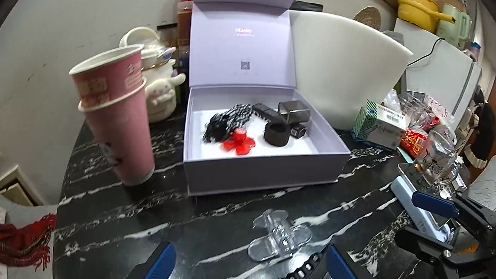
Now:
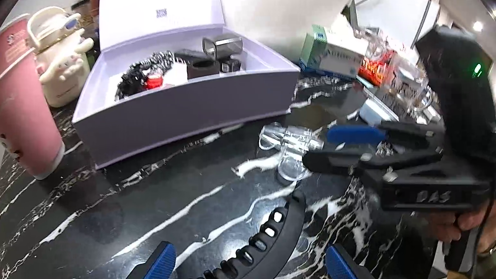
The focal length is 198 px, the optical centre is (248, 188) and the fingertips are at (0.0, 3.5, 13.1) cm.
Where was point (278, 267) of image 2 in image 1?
out of view
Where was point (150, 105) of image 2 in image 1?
[242, 165]
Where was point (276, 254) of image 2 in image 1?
out of view
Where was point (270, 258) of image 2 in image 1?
out of view
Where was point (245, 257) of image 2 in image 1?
out of view
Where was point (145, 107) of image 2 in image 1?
[238, 165]
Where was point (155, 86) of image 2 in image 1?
[239, 139]
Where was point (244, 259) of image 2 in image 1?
out of view
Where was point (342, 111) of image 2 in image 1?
[377, 183]
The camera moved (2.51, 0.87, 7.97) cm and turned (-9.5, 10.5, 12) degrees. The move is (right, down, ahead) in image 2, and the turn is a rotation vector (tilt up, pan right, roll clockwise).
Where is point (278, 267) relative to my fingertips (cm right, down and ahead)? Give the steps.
Same point in image 1: out of view, so can't triangulate
Depth ≈ 11.5 cm
Right of the camera ≈ 1.9 cm
Down from the camera ≈ 4.9 cm
From the fingertips = (right, down, depth) - fingertips = (1.9, 4.9, 11.5) - (0.0, 3.5, 13.1) = (1.9, 1.4, -1.6) cm
Between the fingers? yes
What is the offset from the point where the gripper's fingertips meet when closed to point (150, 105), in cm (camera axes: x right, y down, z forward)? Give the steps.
Same point in image 1: (242, 165)
Lens distortion: too large to triangulate
Depth ≈ 13.5 cm
Right of the camera ≈ -7.8 cm
Down from the camera ≈ -6.6 cm
From the fingertips = (right, down, depth) - fingertips = (-7.8, -6.6, 13.5) - (0.0, 3.5, 13.1) = (-7.8, -10.1, 0.4) cm
Between the fingers? no
